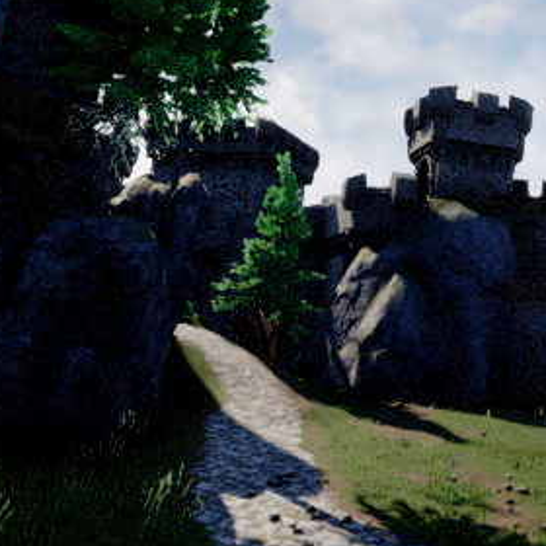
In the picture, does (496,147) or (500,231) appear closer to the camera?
(500,231)

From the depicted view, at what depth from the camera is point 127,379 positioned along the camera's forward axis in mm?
19340

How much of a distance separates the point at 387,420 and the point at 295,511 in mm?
11241

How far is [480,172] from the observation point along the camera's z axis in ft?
119

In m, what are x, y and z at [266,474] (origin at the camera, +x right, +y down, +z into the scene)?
(0.02, 4.98, 17.19)

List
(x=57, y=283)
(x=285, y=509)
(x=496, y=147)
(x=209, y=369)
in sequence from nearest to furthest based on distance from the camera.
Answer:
(x=285, y=509)
(x=57, y=283)
(x=209, y=369)
(x=496, y=147)

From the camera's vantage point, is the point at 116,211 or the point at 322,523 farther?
the point at 116,211

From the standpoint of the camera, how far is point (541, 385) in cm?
3010

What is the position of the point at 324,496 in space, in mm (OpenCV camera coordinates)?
(1366, 5093, 15627)

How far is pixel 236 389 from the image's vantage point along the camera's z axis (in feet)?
85.4

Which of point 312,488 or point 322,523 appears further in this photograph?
point 312,488

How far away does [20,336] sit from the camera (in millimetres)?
17623

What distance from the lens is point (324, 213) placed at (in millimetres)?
47767

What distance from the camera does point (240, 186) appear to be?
50.4 meters

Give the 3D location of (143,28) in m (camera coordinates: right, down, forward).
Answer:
(-4.25, -8.29, 21.09)

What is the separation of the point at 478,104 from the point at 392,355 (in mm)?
16361

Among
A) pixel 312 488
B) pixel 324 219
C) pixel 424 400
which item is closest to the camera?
pixel 312 488

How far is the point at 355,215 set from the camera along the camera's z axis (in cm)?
3740

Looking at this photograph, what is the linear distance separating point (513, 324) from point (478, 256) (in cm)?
391

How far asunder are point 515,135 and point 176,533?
102 ft

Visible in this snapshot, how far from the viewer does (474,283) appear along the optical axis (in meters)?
31.3

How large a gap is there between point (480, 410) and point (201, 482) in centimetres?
1515

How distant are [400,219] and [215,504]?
77.7 ft
